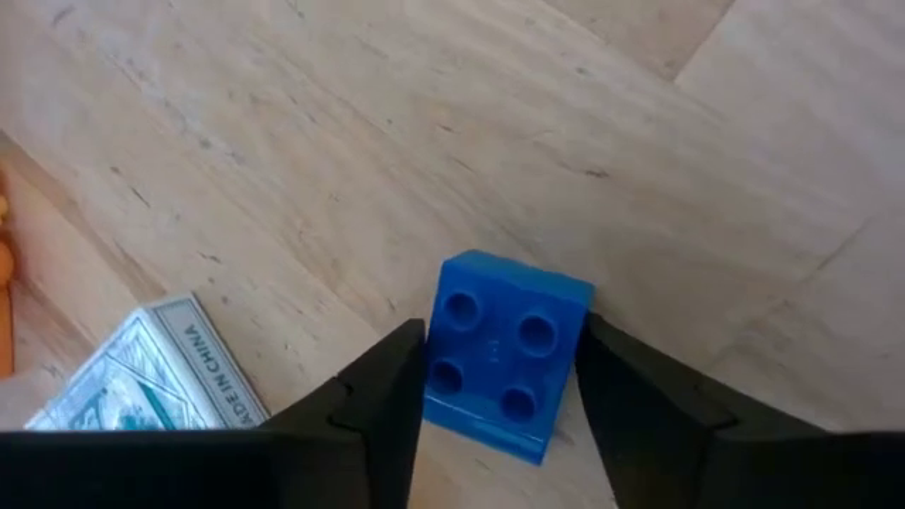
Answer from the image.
The small blue plastic brick at pixel 511,306 width? -> about 2.9 cm
Please tell me the depth of the small blue plastic brick at pixel 511,306 as seen from the camera. -> about 9.1 cm
